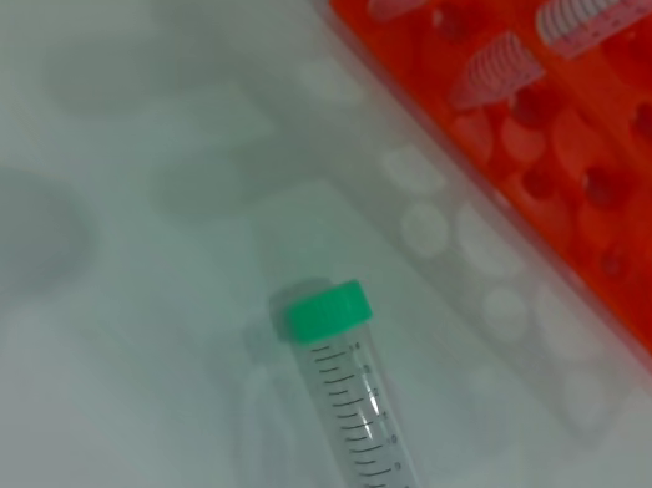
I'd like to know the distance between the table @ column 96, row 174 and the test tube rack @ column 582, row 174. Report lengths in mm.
149 mm

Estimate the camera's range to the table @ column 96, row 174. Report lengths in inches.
7.4 in

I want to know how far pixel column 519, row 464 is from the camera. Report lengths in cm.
22.4 cm

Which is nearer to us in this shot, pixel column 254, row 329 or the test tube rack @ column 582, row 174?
pixel column 254, row 329

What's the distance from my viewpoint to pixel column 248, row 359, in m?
0.196 m

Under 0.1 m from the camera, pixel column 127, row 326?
no

